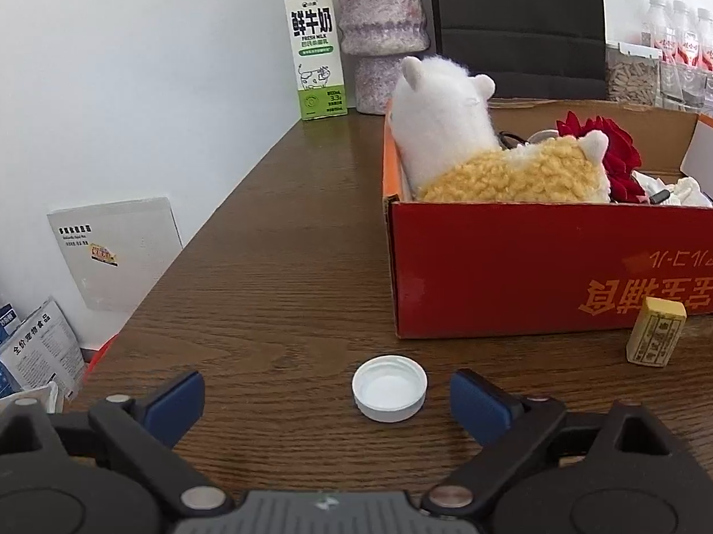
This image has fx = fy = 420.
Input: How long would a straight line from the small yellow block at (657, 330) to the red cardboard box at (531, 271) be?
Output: About 0.068 metres.
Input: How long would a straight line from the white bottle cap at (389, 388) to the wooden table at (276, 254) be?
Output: About 0.148 metres.
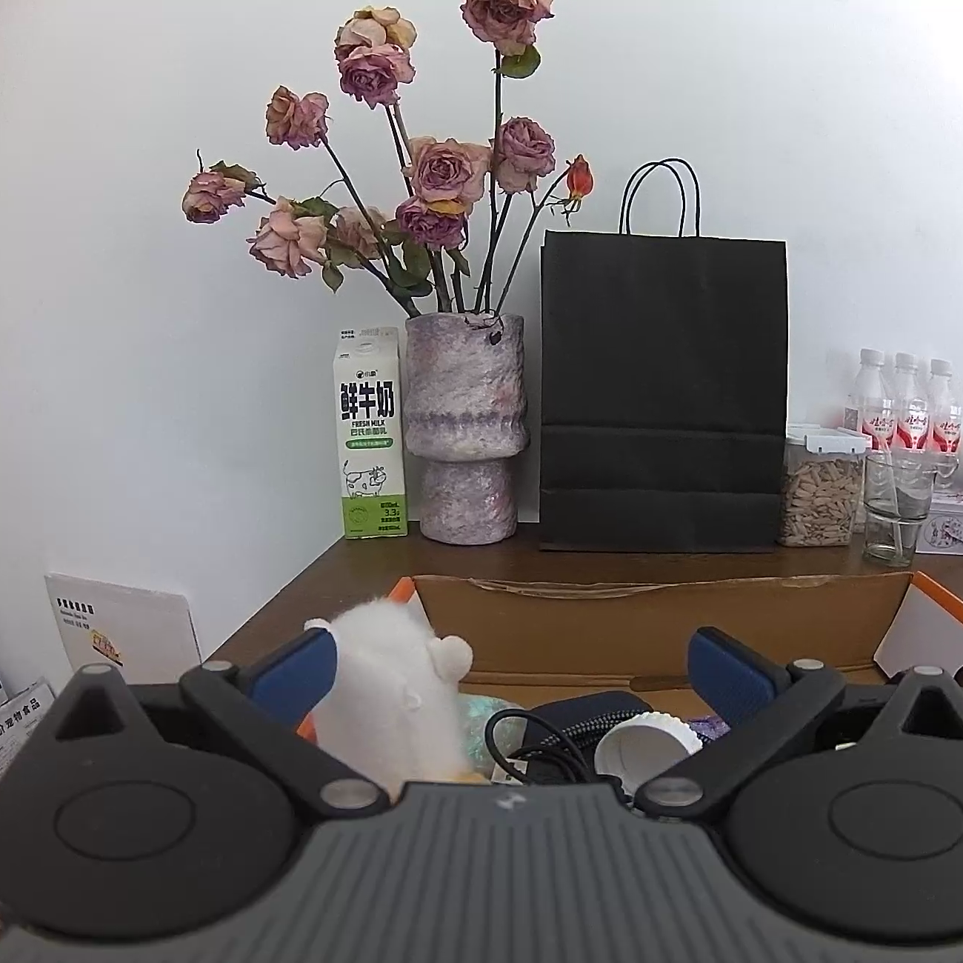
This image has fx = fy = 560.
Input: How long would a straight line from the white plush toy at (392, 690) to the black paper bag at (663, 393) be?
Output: About 0.447 metres.
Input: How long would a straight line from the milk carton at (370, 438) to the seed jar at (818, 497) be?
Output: About 0.494 metres.
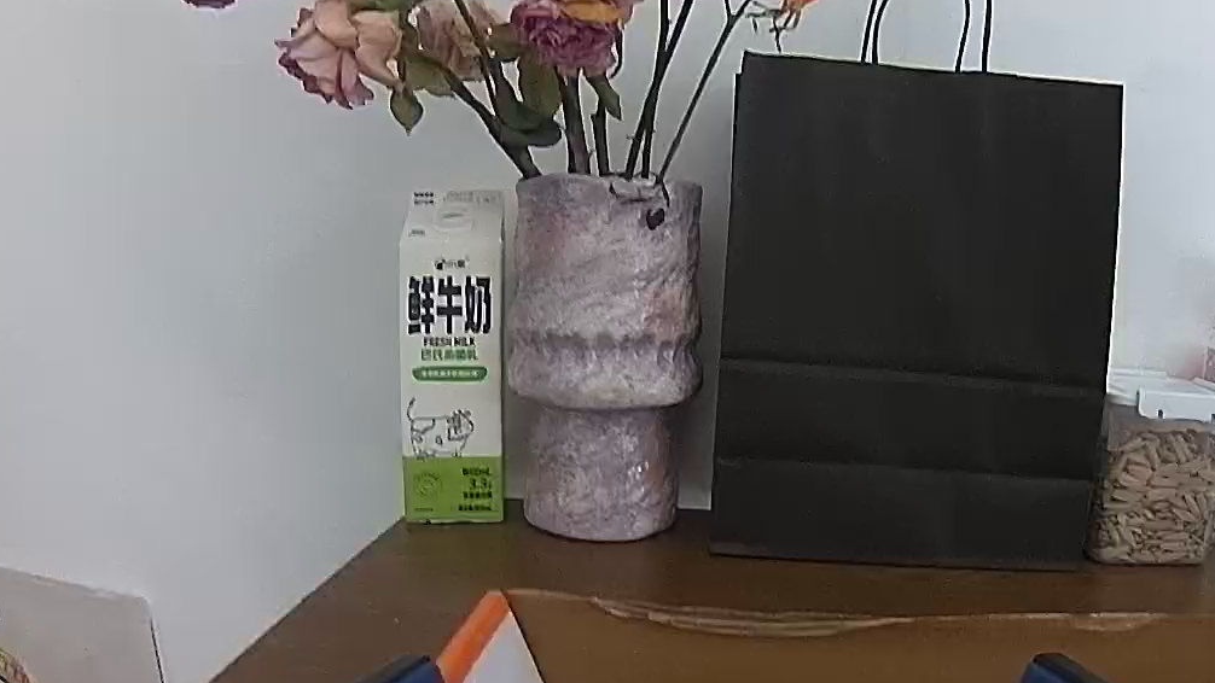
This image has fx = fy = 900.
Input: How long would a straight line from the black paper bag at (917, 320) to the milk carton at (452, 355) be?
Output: About 0.312 metres.
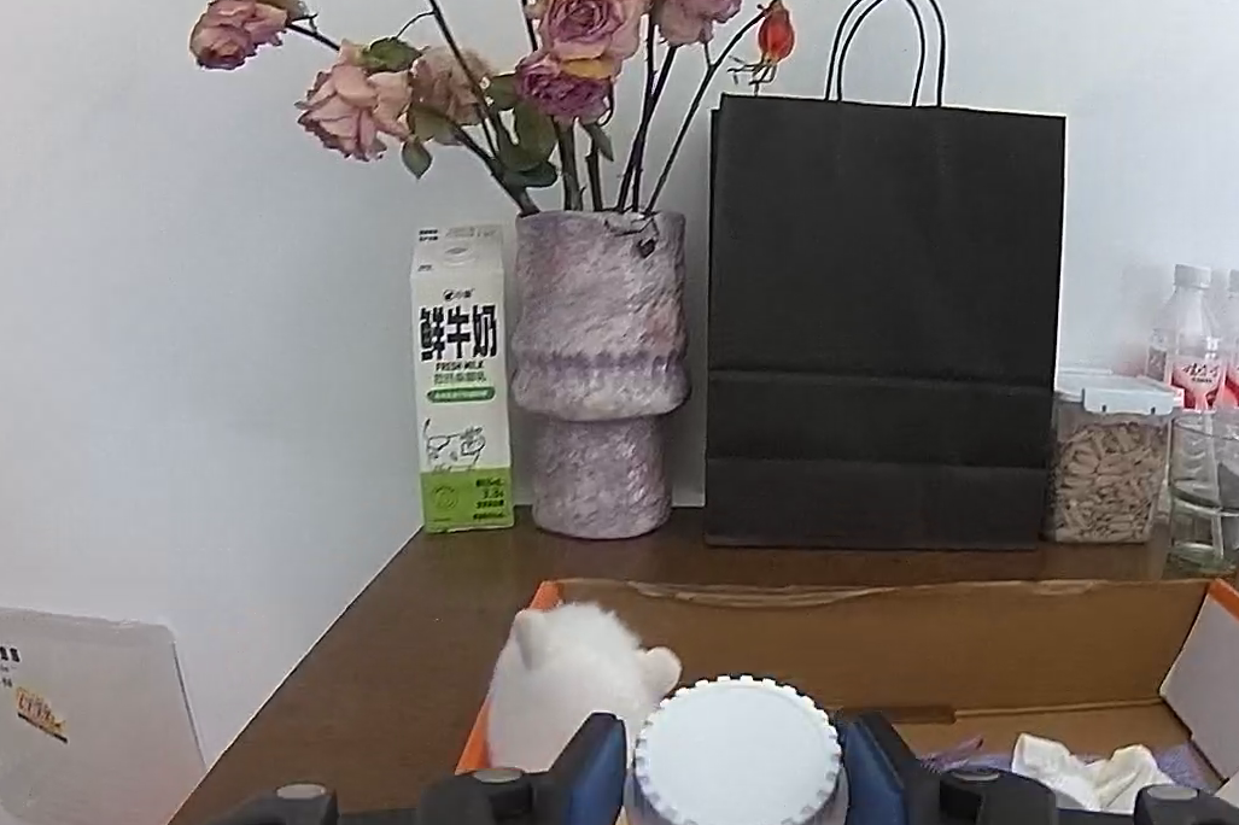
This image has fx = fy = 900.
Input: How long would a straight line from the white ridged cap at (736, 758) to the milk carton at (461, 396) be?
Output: About 0.567 metres.
